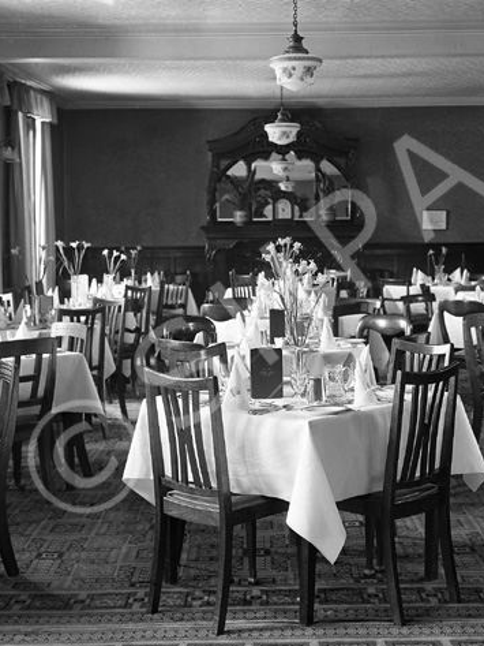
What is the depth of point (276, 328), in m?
6.55
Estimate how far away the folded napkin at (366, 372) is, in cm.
474.2
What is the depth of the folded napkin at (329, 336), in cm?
694.9
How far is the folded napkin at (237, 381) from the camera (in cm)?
464.1
